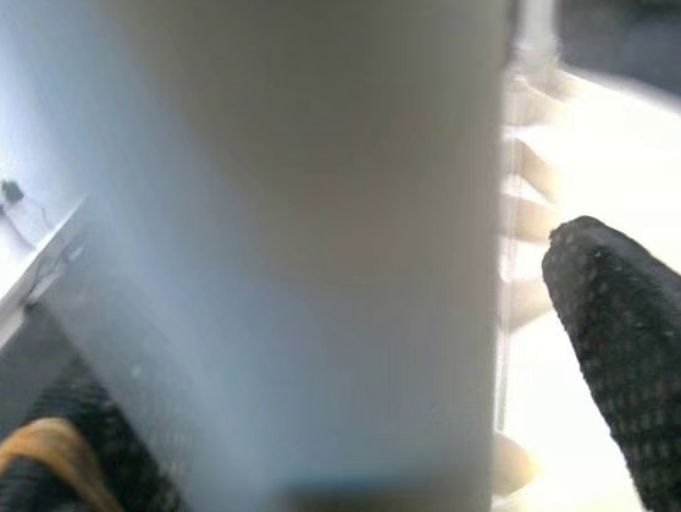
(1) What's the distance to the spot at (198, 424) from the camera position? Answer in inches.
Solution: 2.7in
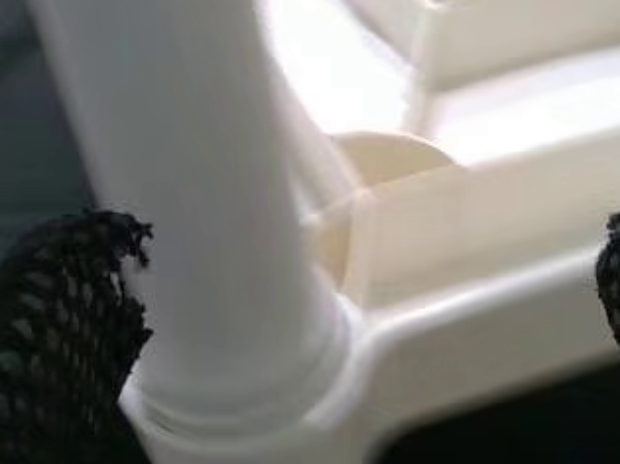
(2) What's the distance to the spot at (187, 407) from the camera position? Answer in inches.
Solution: 7.1in
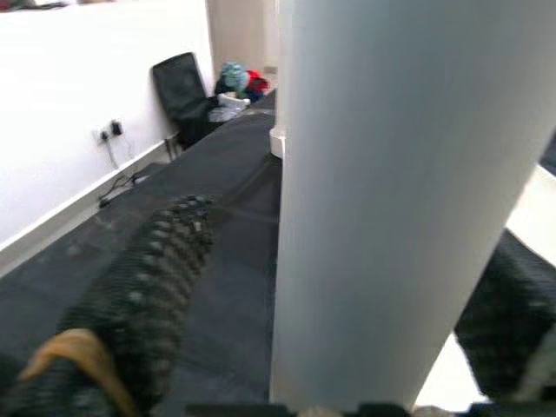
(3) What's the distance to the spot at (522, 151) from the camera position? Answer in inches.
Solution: 2.4in
